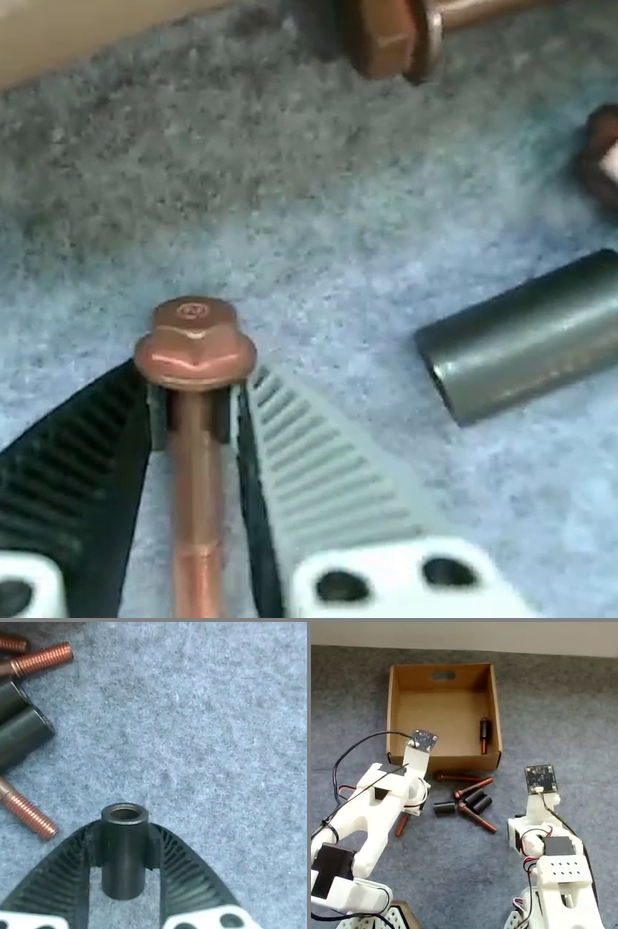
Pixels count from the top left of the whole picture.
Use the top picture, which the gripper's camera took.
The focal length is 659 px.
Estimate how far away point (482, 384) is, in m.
0.102
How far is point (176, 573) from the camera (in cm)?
12.4
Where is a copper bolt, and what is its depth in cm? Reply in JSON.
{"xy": [194, 349], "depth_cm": 10.0}
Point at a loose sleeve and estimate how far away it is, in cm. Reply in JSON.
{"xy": [541, 334], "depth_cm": 10.0}
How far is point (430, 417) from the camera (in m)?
0.120
